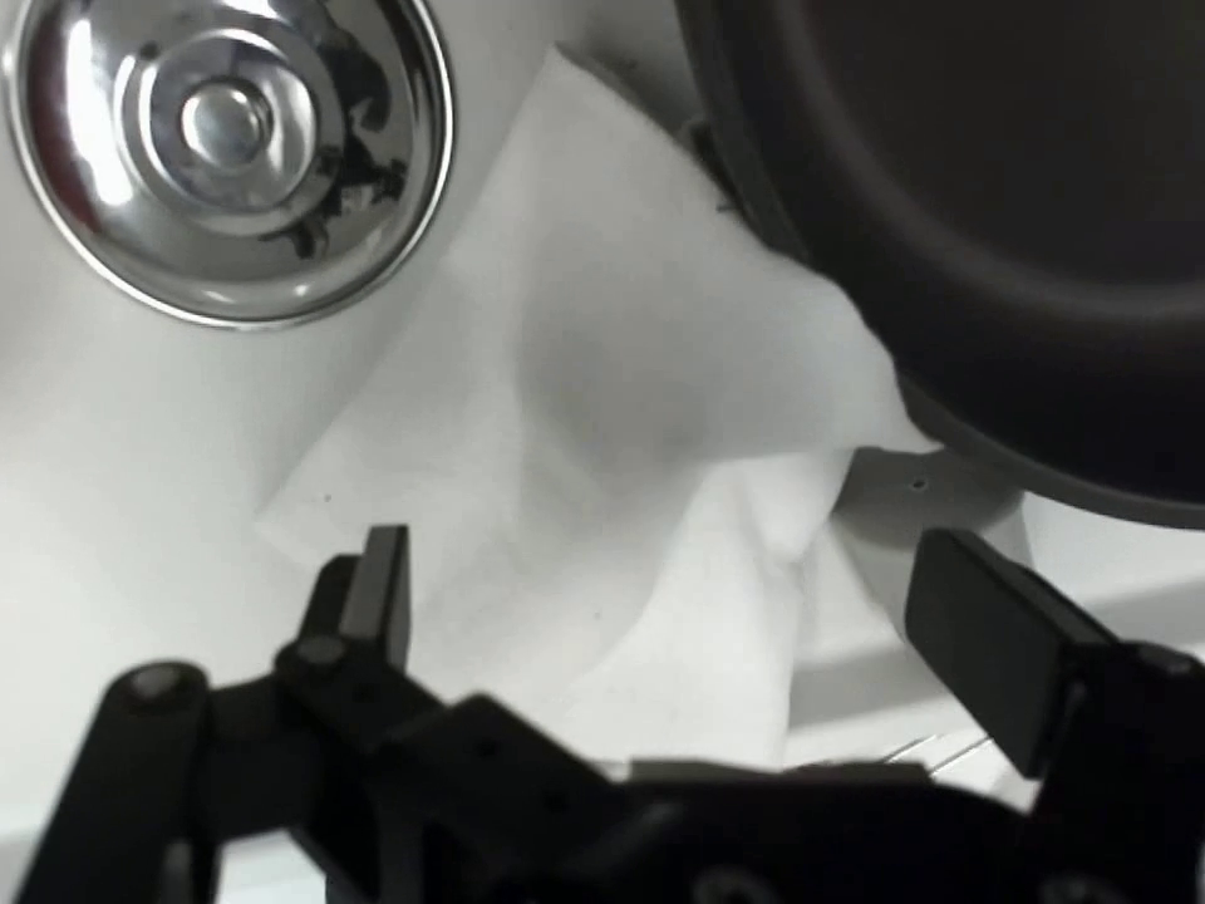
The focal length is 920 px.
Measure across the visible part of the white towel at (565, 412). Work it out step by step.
True size ≈ 12.2 cm
Edge pixels: (416, 318), (809, 566)
Size in pixels = √((809 − 416)² + (566 − 318)²) = 465 px
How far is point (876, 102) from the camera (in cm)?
20.8
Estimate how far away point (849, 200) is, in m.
0.216
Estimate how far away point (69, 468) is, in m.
0.228
